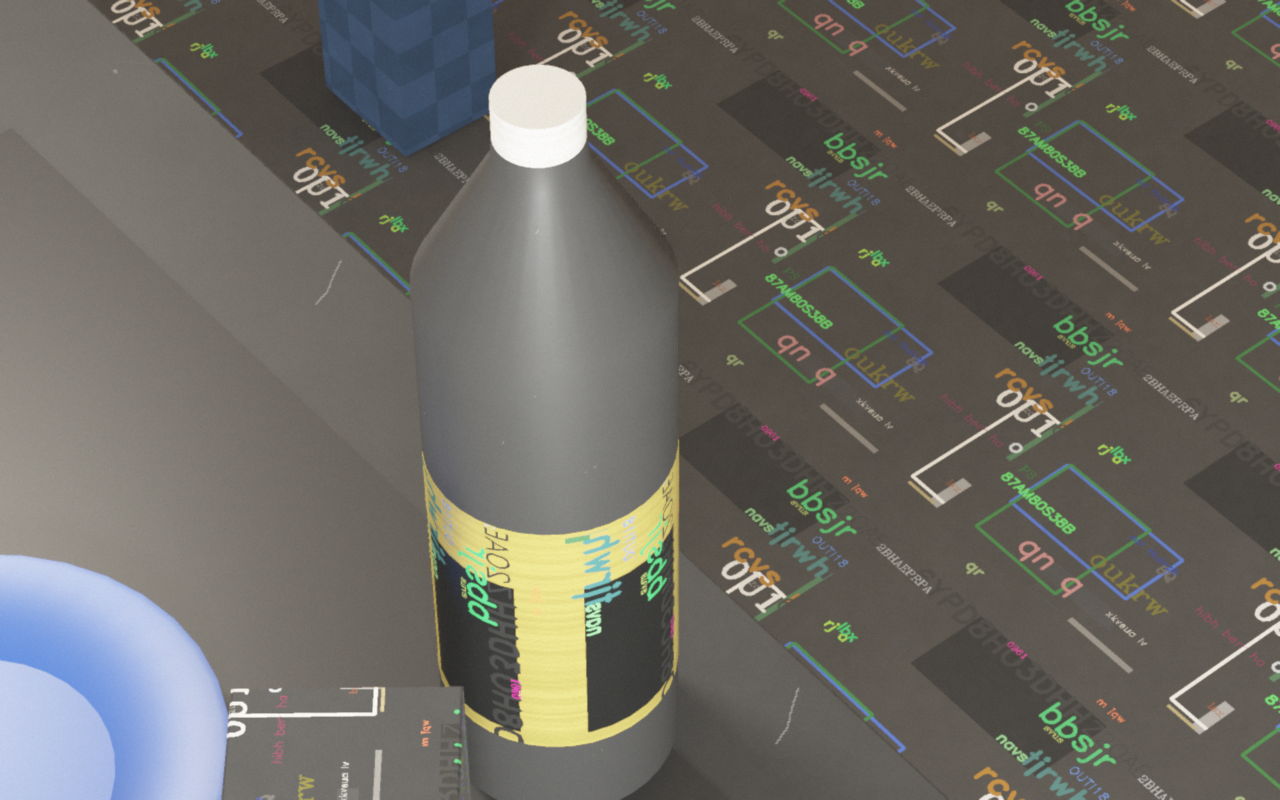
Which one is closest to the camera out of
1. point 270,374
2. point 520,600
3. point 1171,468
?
point 520,600

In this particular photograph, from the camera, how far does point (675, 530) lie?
1.202 m

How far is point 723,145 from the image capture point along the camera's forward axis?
2.785 m

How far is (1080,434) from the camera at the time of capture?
2565mm

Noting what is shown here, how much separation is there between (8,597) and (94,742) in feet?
0.247

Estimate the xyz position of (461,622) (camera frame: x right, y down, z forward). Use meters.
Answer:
(-0.062, 0.078, 1.207)

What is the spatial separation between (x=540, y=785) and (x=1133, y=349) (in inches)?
56.82

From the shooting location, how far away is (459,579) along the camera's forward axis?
1190mm

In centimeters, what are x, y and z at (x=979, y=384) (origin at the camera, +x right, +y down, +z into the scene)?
(25.6, -1.2, 260.1)

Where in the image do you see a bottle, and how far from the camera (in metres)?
(551, 456), 1.124 metres

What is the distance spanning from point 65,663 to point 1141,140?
1.635 m

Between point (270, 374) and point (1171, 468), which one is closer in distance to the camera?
point (270, 374)

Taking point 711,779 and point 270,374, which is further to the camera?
point 270,374

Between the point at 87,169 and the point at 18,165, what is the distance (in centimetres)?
3.0

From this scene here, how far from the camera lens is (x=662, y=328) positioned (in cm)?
111.3

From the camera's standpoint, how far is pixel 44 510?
1368 millimetres

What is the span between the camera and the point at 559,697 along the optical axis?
1.215 metres

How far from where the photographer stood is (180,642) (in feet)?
4.276
